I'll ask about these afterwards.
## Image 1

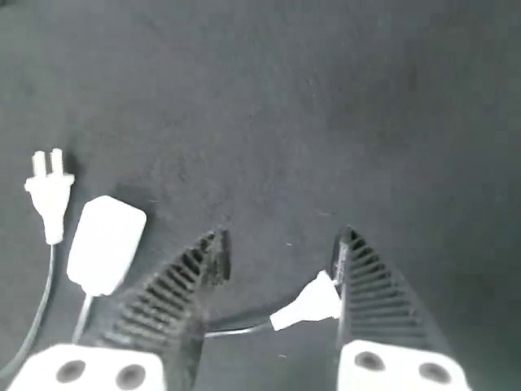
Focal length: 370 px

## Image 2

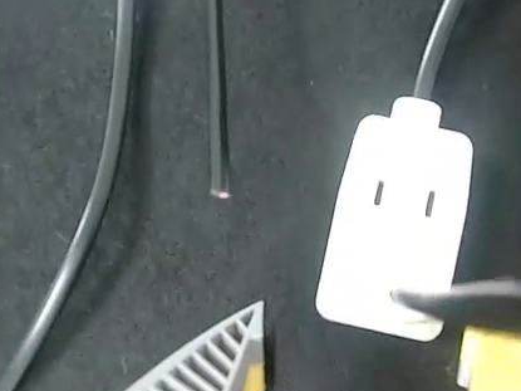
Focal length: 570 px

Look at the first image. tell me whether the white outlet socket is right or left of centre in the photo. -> Left.
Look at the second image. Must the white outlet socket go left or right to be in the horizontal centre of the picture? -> Left.
